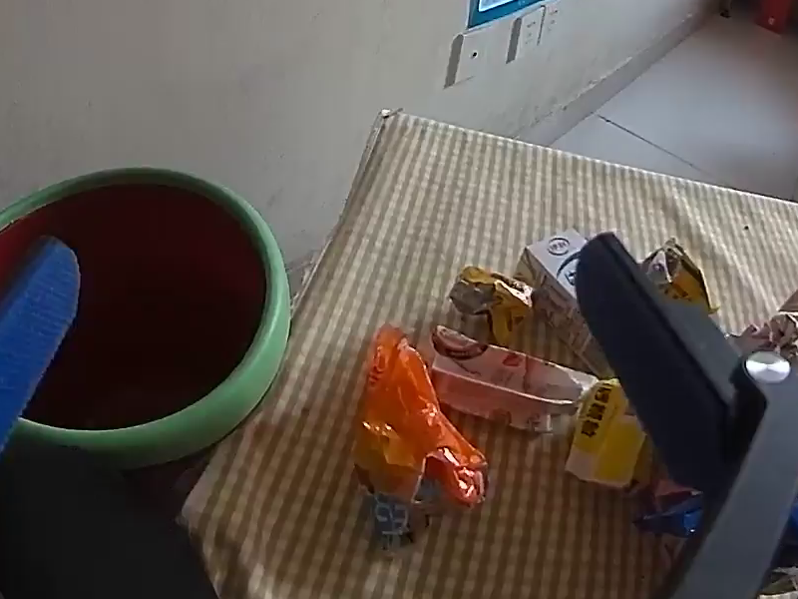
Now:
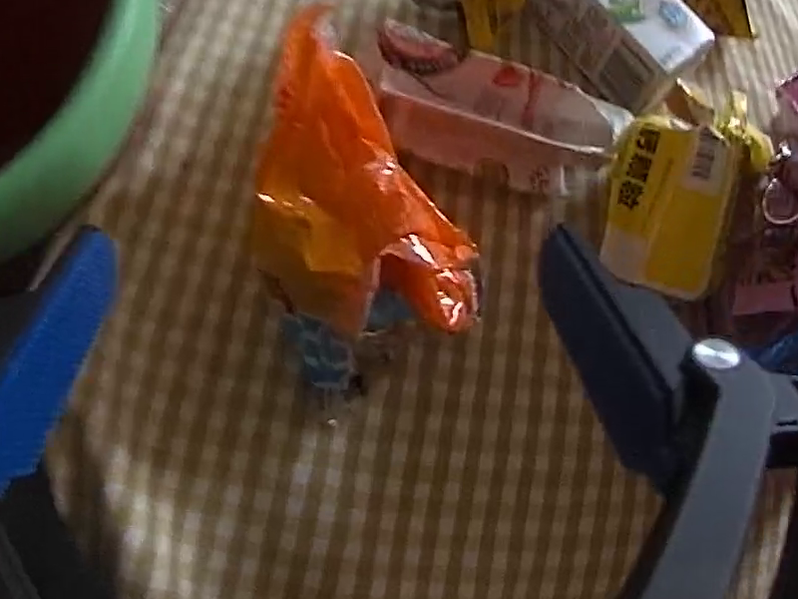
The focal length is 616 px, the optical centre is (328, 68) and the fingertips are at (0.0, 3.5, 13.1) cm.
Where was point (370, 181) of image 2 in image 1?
[423, 418]
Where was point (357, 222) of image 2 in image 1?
[414, 440]
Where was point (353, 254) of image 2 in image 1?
[411, 456]
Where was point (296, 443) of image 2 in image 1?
[368, 569]
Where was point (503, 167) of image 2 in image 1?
[508, 414]
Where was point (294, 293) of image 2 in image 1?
[375, 479]
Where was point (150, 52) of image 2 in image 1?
[286, 339]
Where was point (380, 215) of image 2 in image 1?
[427, 436]
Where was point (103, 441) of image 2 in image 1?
[249, 560]
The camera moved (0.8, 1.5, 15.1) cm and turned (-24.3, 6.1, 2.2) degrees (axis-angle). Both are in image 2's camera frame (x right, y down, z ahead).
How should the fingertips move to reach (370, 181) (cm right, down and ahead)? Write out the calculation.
In image 1: (423, 418)
Lens distortion: too large to triangulate
Depth by eye: about 16.3 cm
Right of the camera = (x - centre x) * depth / focal length = (370 - 328) * 16.3 / 616 = 1.1 cm
Down from the camera = (y - centre y) * depth / focal length = (181 - 68) * 16.3 / 616 = 3.0 cm
Offset = (right, down, depth) - fingertips = (1.1, 3.0, 16.3) - (0.0, 3.5, 13.1) = (1.1, -0.5, 3.2) cm
Would closing now pinch that exact spot? no
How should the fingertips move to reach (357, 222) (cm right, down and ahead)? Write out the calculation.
In image 1: (414, 440)
Lens distortion: too large to triangulate
Depth by eye: about 16.1 cm
Right of the camera = (x - centre x) * depth / focal length = (357 - 328) * 16.1 / 616 = 0.8 cm
Down from the camera = (y - centre y) * depth / focal length = (222 - 68) * 16.1 / 616 = 4.0 cm
Offset = (right, down, depth) - fingertips = (0.8, 4.0, 16.1) - (0.0, 3.5, 13.1) = (0.8, 0.5, 3.0) cm
Would closing now pinch that exact spot? no
